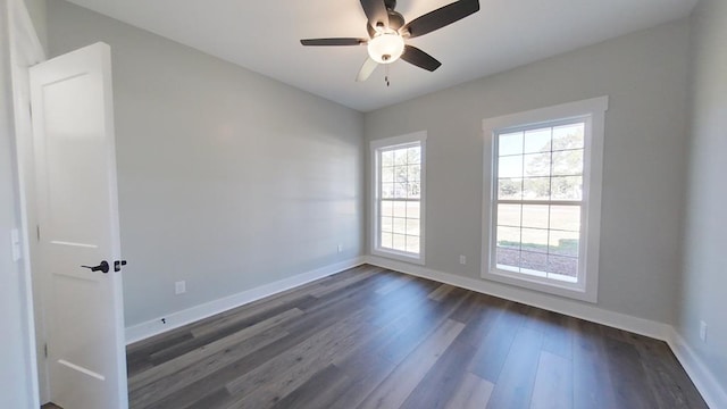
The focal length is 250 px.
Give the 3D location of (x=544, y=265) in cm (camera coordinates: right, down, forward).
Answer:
(205, 69, 284)

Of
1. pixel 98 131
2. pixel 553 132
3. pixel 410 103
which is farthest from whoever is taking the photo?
pixel 410 103

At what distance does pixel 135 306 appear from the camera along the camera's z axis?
85.7 inches

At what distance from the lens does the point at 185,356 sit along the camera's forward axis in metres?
1.96

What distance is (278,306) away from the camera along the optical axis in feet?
9.24

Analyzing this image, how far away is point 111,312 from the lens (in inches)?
52.6

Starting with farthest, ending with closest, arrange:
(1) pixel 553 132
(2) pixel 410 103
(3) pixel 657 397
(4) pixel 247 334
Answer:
(2) pixel 410 103 > (1) pixel 553 132 > (4) pixel 247 334 > (3) pixel 657 397

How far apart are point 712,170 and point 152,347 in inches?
169

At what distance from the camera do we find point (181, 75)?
240cm

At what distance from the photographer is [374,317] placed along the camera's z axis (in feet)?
8.45

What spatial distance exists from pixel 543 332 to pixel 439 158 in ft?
7.51

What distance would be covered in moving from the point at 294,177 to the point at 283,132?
1.96ft

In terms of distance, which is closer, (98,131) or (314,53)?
(98,131)

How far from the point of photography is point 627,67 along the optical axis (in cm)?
225

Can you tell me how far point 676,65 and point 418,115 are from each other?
2.43 meters

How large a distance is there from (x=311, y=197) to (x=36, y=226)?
2433 millimetres

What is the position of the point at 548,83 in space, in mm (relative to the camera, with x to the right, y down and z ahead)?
(1945, -1275, 2648)

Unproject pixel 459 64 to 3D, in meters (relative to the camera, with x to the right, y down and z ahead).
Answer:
(1.06, -1.55, 2.77)

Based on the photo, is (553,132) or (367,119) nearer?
(553,132)

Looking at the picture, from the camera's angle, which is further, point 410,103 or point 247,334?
point 410,103

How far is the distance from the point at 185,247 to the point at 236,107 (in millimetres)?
1570

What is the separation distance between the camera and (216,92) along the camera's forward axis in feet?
8.63

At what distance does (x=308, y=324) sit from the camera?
244 cm
